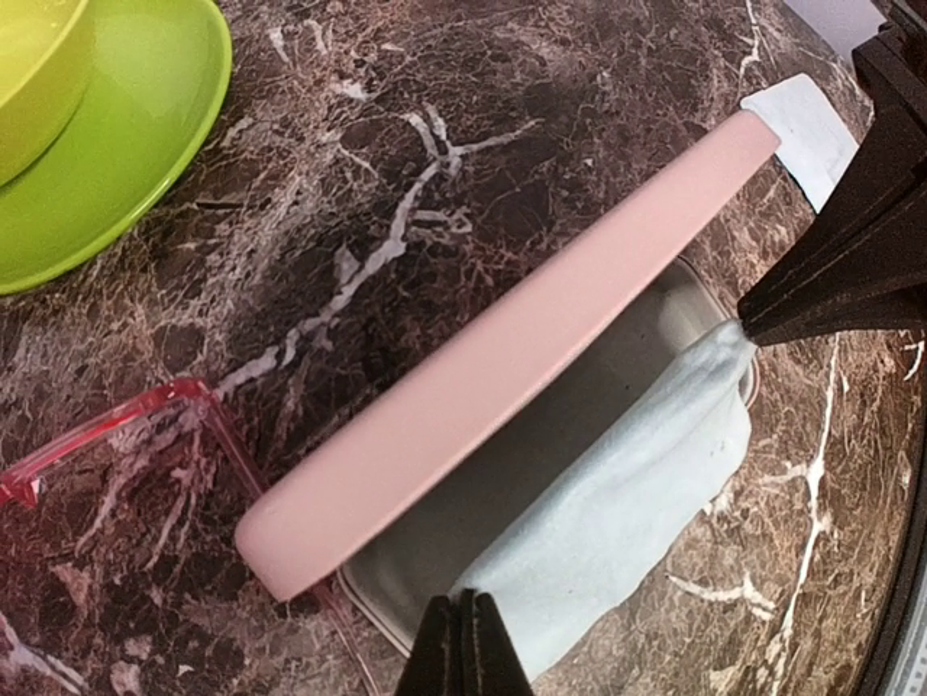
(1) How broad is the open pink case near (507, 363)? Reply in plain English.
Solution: Edge to edge, the open pink case near (507, 363) spans 1.5 cm.
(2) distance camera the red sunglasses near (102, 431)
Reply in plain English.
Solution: The red sunglasses near (102, 431) is at a depth of 12.6 cm.
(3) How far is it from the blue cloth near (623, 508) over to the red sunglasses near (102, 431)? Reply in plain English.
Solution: The direct distance between the blue cloth near (623, 508) and the red sunglasses near (102, 431) works out to 15.7 cm.
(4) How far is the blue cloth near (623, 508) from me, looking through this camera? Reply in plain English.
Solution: The estimated depth of the blue cloth near (623, 508) from the camera is 12.7 cm.
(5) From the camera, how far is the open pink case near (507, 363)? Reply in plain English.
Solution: The open pink case near (507, 363) sits 7.5 cm from the camera.
